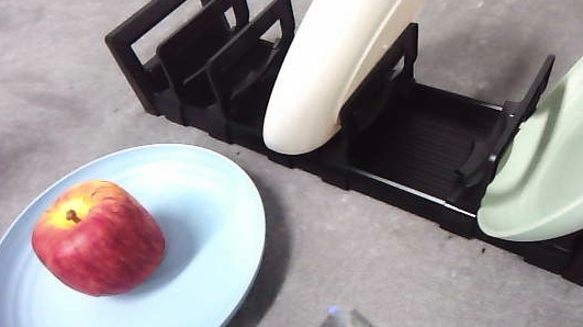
the apple width - 3 inches
